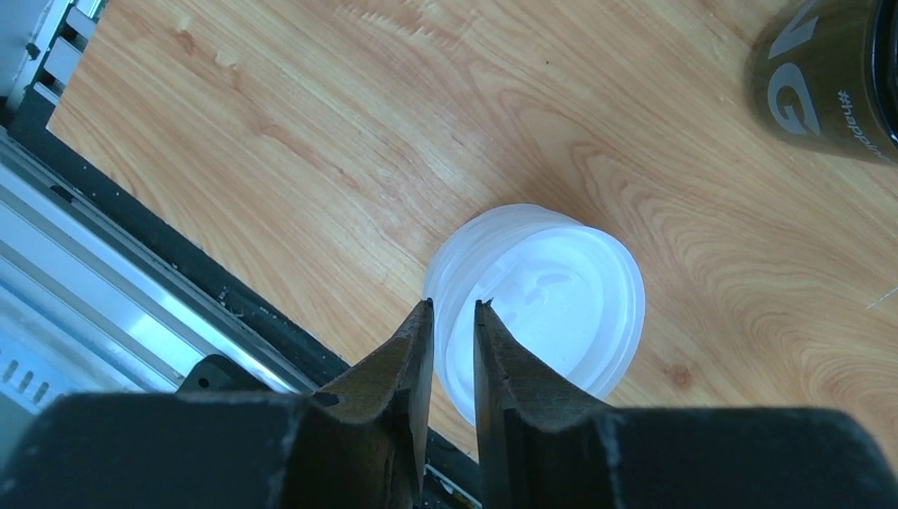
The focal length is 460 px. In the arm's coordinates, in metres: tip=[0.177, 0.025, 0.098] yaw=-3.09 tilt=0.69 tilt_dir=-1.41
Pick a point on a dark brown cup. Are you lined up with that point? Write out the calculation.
Dark brown cup: pixel (821, 74)
Going straight down, the gripper lands at: (469, 257)
Offset right in the image ≈ 0.115 m
Offset up in the image ≈ 0.077 m
Image right, in the arm's axes = (cos(yaw), sin(yaw)) = (cos(-3.09), sin(-3.09)) = (-0.999, -0.052)
Image up, in the arm's axes = (-sin(yaw), cos(yaw)) = (0.052, -0.999)
Move = offset right * image right + offset up * image up = 0.115 * (-0.999, -0.052) + 0.077 * (0.052, -0.999) = (-0.111, -0.083) m
Goal = tip + move = (0.177, 0.025) + (-0.111, -0.083) = (0.066, -0.058) m
Length of the move = sqrt((-0.111)^2 + (-0.083)^2) = 0.139 m
Lined up (within 0.02 m)? 0.139 >= 0.02, so no
